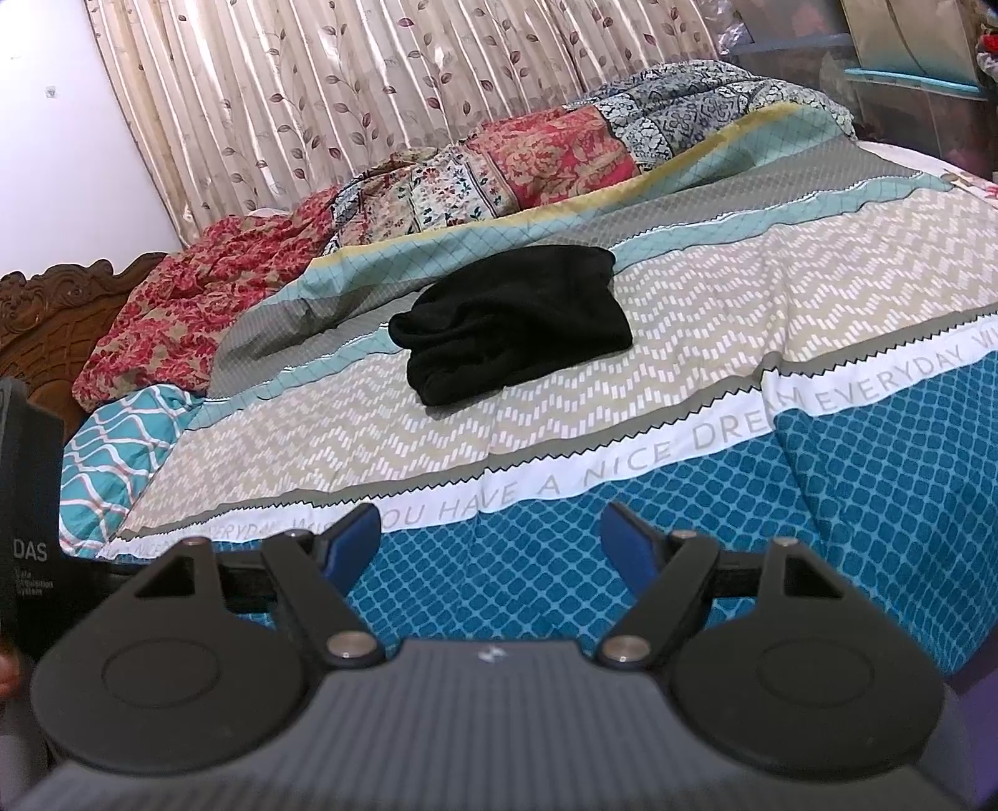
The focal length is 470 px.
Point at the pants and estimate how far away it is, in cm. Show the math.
Location: (512, 322)
Edges: (409, 350), (613, 285)
Size in the image = √((613 - 409)² + (350 - 285)²) = 214 px
Physical size ≈ 21.2 cm
Distance from the camera = focal length · physical size / size in the image = 470 · 21.2 / 214 = 46.6 cm
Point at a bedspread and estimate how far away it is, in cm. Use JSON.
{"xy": [624, 400], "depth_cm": 35.2}
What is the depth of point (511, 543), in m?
0.279
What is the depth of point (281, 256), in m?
1.056
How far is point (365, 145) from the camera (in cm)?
127.3
